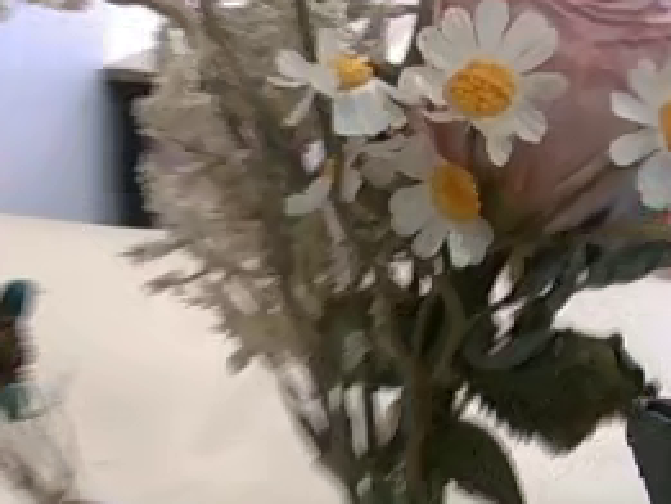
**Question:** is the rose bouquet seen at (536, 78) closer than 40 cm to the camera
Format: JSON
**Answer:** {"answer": true}

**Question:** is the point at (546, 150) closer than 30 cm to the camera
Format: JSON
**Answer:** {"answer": true}

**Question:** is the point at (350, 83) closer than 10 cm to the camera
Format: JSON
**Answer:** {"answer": false}

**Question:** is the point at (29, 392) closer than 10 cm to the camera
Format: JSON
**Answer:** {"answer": false}

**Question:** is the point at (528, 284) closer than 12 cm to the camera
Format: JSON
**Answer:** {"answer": false}

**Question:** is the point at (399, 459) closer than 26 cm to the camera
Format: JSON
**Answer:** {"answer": true}

